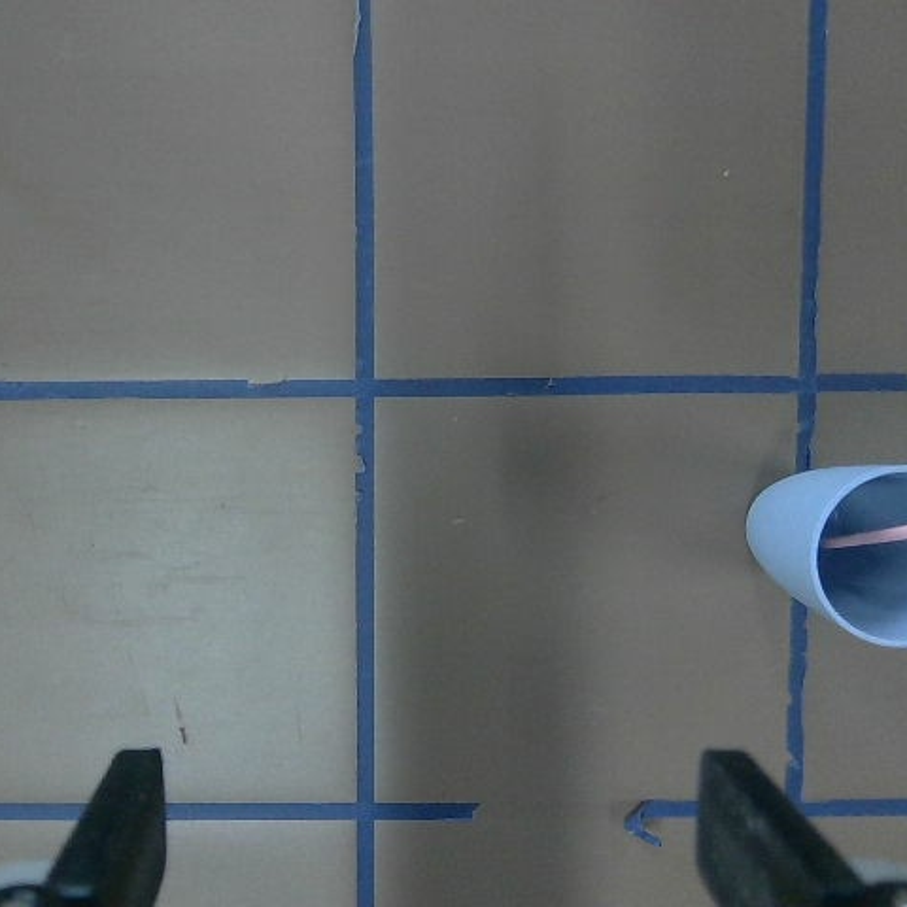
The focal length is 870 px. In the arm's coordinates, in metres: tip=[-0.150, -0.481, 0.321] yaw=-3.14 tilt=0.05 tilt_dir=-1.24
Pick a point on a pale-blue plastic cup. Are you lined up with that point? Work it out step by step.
Pale-blue plastic cup: at (890, 594)
Where the gripper would land: (388, 525)
Error right in the image ≈ 0.242 m
Error up in the image ≈ -0.026 m
Image right, in the arm's axes = (cos(yaw), sin(yaw)) = (cos(-3.14), sin(-3.14)) = (-1.000, -0.002)
Image up, in the arm's axes = (-sin(yaw), cos(yaw)) = (0.002, -1.000)
Move = error right · image right + error up · image up = 0.242 · (-1.000, -0.002) + (-0.026) · (0.002, -1.000) = (-0.242, 0.026) m
Target = tip + move = (-0.150, -0.481) + (-0.242, 0.026) = (-0.392, -0.455) m
Length of the move = √((-0.242)² + 0.026²) = 0.243 m
Lined up (within 0.02 m)? 0.243 ≥ 0.02, so no
